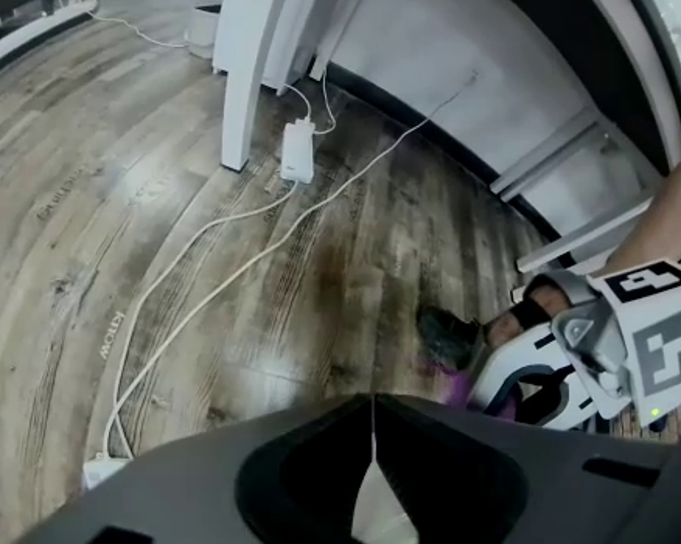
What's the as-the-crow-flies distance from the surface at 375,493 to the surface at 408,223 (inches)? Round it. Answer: 28 inches
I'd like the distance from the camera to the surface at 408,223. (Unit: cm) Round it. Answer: 72 centimetres
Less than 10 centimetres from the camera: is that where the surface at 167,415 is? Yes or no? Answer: no
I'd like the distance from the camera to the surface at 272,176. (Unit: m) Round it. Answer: 0.59 metres
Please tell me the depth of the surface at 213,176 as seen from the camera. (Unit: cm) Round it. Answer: 52 centimetres
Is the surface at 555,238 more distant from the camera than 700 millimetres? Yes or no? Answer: yes
